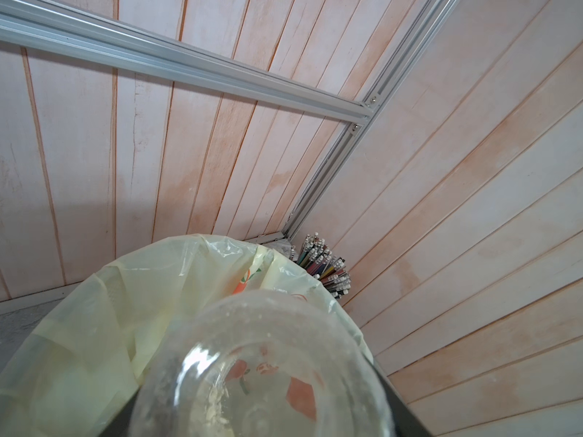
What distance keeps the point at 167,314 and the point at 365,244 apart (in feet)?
1.719

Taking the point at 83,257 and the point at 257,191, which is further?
the point at 257,191

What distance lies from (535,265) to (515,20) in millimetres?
374

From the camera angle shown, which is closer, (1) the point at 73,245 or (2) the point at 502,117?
(1) the point at 73,245

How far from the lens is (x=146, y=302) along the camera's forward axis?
0.621ft

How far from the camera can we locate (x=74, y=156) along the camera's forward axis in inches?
11.19

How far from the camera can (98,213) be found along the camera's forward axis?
355 millimetres

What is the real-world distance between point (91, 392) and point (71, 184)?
0.269m

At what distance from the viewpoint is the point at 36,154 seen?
0.846 feet

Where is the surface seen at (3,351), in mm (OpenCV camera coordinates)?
(-392, 169, 290)

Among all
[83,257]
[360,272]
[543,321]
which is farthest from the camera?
[360,272]

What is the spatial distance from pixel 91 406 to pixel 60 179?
10.72 inches

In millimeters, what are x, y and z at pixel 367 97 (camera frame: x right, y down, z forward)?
(162, -249, 562)

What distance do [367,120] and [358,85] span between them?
0.077m

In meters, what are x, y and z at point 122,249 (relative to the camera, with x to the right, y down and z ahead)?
(-0.318, 0.055, 0.427)

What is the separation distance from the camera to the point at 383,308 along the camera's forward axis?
0.635 metres

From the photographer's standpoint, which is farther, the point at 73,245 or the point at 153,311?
the point at 73,245

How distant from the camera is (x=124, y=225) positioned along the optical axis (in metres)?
0.398

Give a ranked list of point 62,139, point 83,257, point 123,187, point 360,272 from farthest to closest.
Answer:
point 360,272 > point 83,257 > point 123,187 > point 62,139

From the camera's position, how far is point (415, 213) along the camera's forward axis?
56.3 centimetres

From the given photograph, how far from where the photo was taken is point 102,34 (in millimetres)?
206

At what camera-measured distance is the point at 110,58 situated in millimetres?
217

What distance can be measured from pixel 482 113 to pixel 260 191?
0.440m
